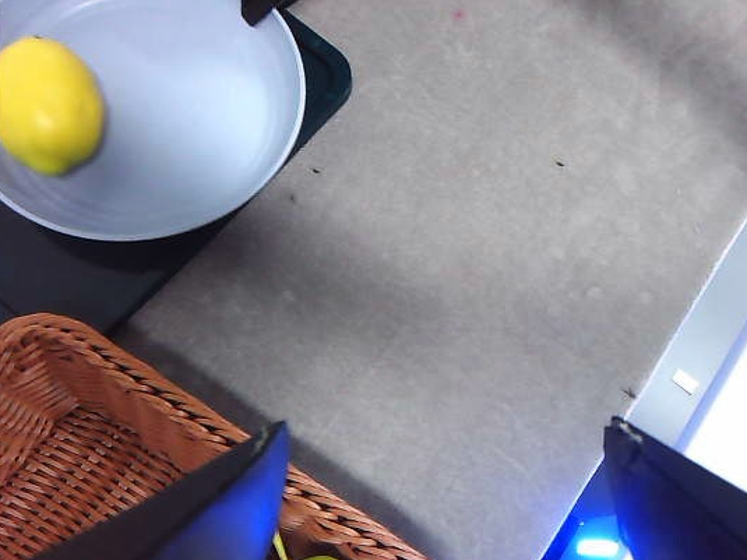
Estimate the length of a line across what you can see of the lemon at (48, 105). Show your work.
Actual span ≈ 7.6 cm
Endpoints: (48, 39), (48, 175)
Span in pixels = 175 - 39 = 136 px
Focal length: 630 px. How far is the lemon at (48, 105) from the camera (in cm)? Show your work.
Depth = focal length * actual span / span in pixels = 630 * 7.6 / 136 = 35.2 cm
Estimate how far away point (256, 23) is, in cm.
42.9
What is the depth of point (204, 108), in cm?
41.9
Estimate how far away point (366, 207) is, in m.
0.418
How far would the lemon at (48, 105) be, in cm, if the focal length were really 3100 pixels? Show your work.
Depth = focal length * actual span / span in pixels = 3100 * 7.6 / 136 = 173.2 cm
